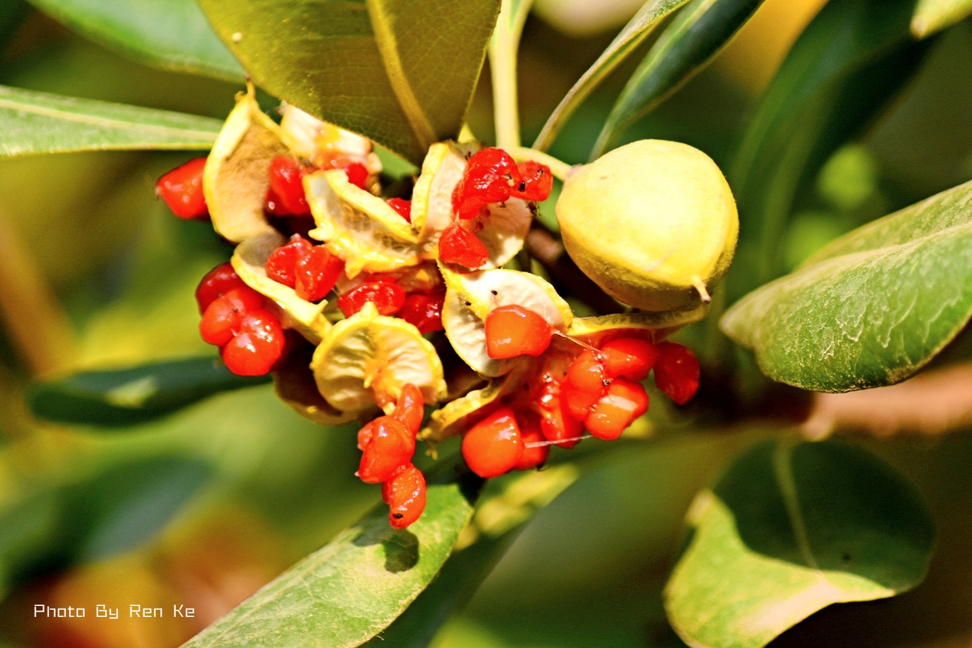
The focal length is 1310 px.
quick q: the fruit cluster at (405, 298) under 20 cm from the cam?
yes
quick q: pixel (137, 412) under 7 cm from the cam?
no
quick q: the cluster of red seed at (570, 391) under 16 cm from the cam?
yes
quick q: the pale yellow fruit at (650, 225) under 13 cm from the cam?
yes
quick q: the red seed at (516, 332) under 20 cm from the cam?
yes
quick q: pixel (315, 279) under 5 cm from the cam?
no
